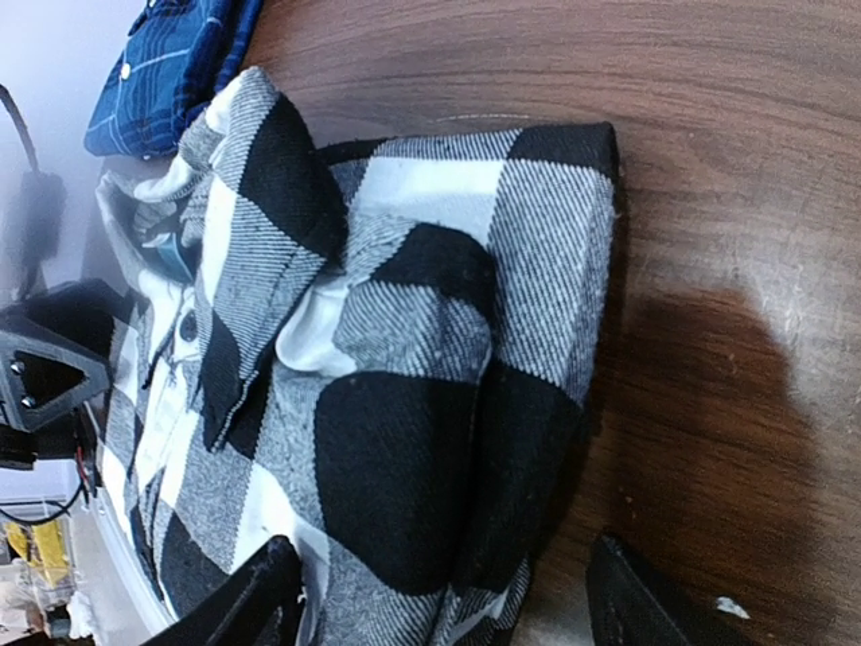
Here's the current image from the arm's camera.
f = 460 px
**Give the horizontal direction the black button at (186,337) has to move in to be centred in the image.**
right

**Which horizontal direction in the frame leads the black button at (186,337) to the cloth at (359,386)?**
right

**robot gripper, reach the black button at (186,337): which vertical image direction?**
up

**The cloth at (359,386) is staying where it is; to get the black button at (186,337) there, must it go farther from the camera or closer to it?**
closer

**Based on this camera view, which vertical direction (down or up) decreases the gripper's distance from the cloth at (359,386)?**
up

